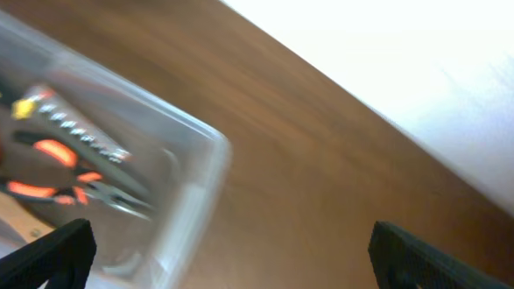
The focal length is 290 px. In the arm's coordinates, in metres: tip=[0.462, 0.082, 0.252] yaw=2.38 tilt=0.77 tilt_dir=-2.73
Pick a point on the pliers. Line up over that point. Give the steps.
Pliers: at (35, 189)
Going straight down, the gripper lands at: (154, 214)
Offset right in the image ≈ -0.122 m
Offset up in the image ≈ 0.024 m
Image right, in the arm's axes = (cos(yaw), sin(yaw)) = (cos(2.38), sin(2.38)) = (-0.724, 0.690)
Image up, in the arm's axes = (-sin(yaw), cos(yaw)) = (-0.690, -0.724)
Move = offset right × image right + offset up × image up = -0.122 × (-0.724, 0.690) + 0.024 × (-0.690, -0.724) = (0.072, -0.102) m
Target = tip + move = (0.462, 0.082) + (0.072, -0.102) = (0.534, -0.020) m
Length of the move = √(0.072² + (-0.102)²) = 0.125 m
Lined up already (within 0.02 m)? 0.125 ≥ 0.02, so no
